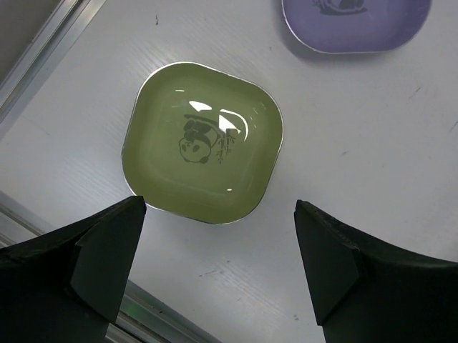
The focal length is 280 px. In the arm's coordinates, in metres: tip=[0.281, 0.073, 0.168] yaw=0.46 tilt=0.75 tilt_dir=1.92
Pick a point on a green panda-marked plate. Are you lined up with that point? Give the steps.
Green panda-marked plate: pixel (204, 138)
Where the gripper would land if lowered vertically: (208, 168)
Error right in the picture ≈ -0.005 m
Error up in the picture ≈ 0.031 m
Picture right, in the arm's axes = (cos(yaw), sin(yaw)) = (cos(0.46), sin(0.46)) = (0.896, 0.444)
Picture up, in the arm's axes = (-sin(yaw), cos(yaw)) = (-0.444, 0.896)
Move = error right × picture right + error up × picture up = -0.005 × (0.896, 0.444) + 0.031 × (-0.444, 0.896) = (-0.018, 0.026) m
Target = tip + move = (0.281, 0.073) + (-0.018, 0.026) = (0.263, 0.099) m
Length of the move = √((-0.018)² + 0.026²) = 0.032 m
Lined up (within 0.02 m)? 0.032 ≥ 0.02, so no
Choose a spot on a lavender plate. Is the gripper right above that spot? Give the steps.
Lavender plate: pixel (333, 26)
Where the gripper would land if lowered vertically: (208, 168)
Error right in the picture ≈ 0.130 m
Error up in the picture ≈ 0.149 m
Picture right, in the arm's axes = (cos(yaw), sin(yaw)) = (cos(0.46), sin(0.46)) = (0.896, 0.444)
Picture up, in the arm's axes = (-sin(yaw), cos(yaw)) = (-0.444, 0.896)
Move = error right × picture right + error up × picture up = 0.130 × (0.896, 0.444) + 0.149 × (-0.444, 0.896) = (0.050, 0.191) m
Target = tip + move = (0.281, 0.073) + (0.050, 0.191) = (0.331, 0.264) m
Length of the move = √(0.050² + 0.191²) = 0.197 m
Lined up (within 0.02 m)? 0.197 ≥ 0.02, so no
